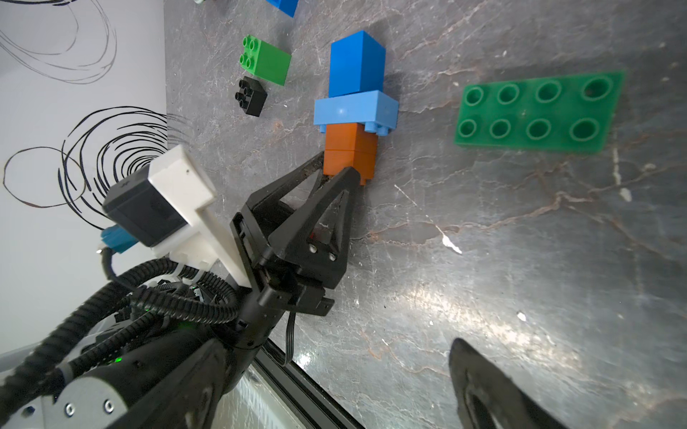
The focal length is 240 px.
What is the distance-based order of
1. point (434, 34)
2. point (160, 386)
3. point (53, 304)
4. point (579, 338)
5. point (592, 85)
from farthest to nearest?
point (53, 304) > point (434, 34) > point (579, 338) > point (592, 85) > point (160, 386)

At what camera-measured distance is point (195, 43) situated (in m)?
0.447

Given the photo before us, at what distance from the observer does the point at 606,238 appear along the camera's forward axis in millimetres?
120

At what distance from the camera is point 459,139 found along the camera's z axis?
144 mm

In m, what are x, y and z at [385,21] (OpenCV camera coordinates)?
(0.039, -0.144, 0.192)

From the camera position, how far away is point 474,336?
6.43 inches

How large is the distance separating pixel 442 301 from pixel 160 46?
2.716 ft

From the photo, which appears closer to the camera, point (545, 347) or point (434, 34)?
point (545, 347)

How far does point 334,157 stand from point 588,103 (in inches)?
5.74

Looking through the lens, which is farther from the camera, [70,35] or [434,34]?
[70,35]

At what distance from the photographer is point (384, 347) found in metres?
0.212

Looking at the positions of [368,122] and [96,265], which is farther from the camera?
[96,265]

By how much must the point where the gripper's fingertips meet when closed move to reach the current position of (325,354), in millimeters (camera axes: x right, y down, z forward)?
(-13, 94, 169)

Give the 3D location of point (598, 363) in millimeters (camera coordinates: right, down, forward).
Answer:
(137, 73, 125)

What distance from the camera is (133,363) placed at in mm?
128

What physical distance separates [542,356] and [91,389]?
0.241m

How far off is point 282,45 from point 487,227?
280 millimetres

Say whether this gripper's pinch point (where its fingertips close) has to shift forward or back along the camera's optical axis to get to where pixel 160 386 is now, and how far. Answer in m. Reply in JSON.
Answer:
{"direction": "back", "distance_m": 0.026}

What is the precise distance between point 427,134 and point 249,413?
18.05 inches

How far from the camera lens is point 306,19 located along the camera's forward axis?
0.821 ft

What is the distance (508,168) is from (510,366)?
115 mm

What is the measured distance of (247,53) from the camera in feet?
0.850

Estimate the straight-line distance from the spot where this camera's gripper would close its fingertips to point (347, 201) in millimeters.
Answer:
106

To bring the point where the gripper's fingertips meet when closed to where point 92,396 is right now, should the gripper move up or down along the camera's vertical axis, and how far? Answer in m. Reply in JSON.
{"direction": "down", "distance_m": 0.032}

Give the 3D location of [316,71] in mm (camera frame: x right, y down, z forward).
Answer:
(-20, -136, 246)

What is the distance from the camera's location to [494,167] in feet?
0.492

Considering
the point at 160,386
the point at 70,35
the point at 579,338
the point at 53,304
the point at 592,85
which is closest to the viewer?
the point at 160,386
